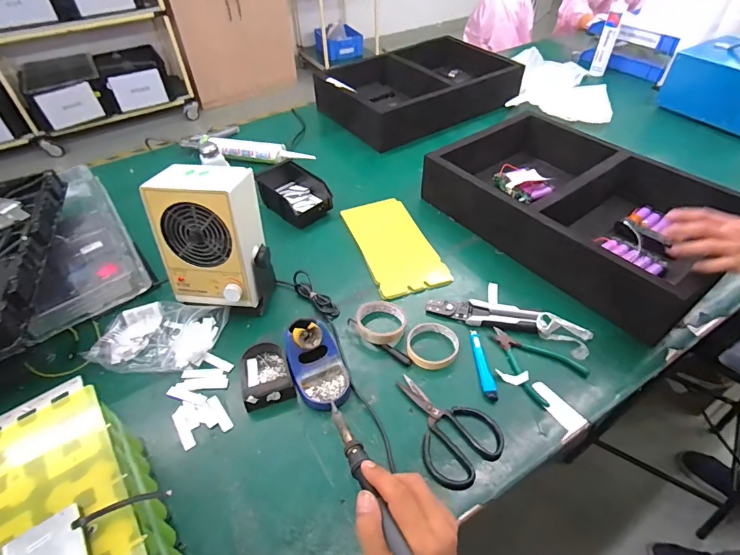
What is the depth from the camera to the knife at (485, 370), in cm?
66.1
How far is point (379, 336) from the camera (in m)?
0.710
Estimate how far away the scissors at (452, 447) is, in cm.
59.1
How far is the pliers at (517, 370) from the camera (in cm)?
66.5
